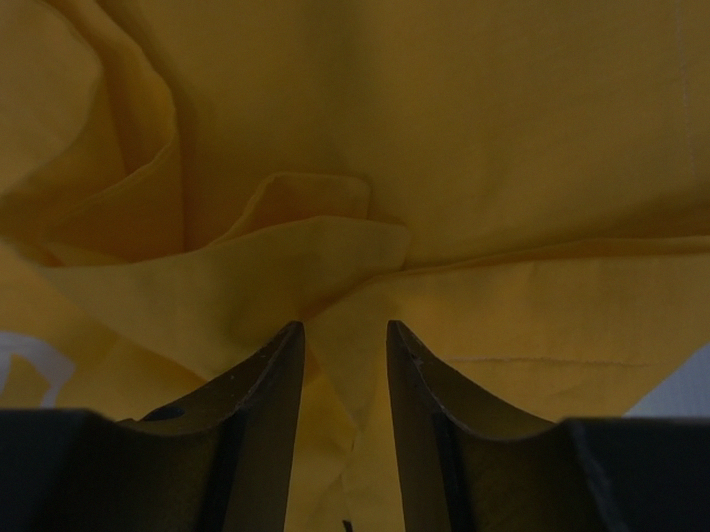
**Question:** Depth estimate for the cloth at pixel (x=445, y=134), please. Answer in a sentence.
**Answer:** Its depth is about 5.9 inches.

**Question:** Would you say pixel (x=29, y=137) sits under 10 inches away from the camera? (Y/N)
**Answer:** Y

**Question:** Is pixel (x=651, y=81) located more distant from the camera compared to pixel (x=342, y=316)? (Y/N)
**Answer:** N

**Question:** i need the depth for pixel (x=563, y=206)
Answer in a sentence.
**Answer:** I'd estimate 6.0 inches.

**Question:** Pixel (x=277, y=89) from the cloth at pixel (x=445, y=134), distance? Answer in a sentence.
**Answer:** My estimate is 2.4 inches.

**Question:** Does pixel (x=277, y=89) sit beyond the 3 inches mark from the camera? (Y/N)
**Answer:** Y

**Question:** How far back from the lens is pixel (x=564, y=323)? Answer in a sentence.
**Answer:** It's 6.6 inches away.

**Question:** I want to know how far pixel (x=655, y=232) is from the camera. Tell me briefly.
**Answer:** Close to 6.0 inches.

